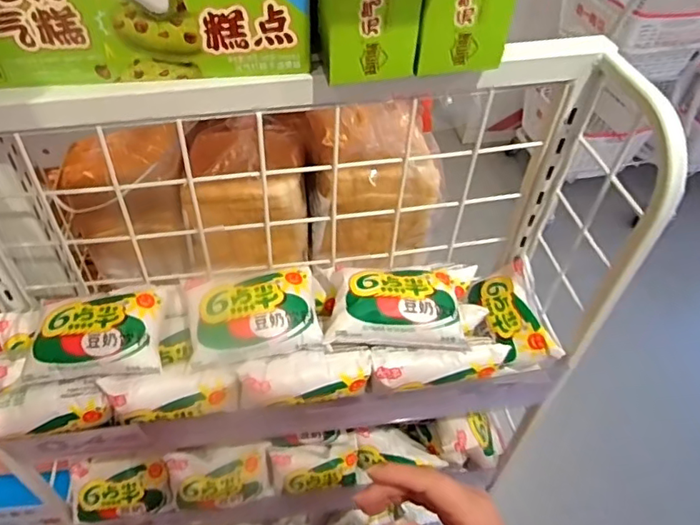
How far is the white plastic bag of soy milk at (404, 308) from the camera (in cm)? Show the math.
Edge pixels: (325, 331), (464, 337)
Actual size ≈ 10.1 cm
Size in pixels = √((464 − 325)² + (337 − 331)²) = 139 px
Focal length ≈ 550 px
Distance from the camera = focal length × actual size / size in pixels = 550 × 10.1 / 139 = 40.0 cm
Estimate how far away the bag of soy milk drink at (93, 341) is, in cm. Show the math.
Edge pixels: (21, 382), (164, 291)
Actual size ≈ 12.2 cm
Size in pixels = √((164 − 21)² + (382 − 291)²) = 169 px
Distance from the camera = focal length × actual size / size in pixels = 550 × 12.2 / 169 = 39.7 cm
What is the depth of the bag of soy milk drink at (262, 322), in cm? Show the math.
Edge pixels: (189, 326), (315, 305)
Actual size ≈ 9.4 cm
Size in pixels = √((315 − 189)² + (326 − 305)²) = 128 px
Distance from the camera = focal length × actual size / size in pixels = 550 × 9.4 / 128 = 40.4 cm
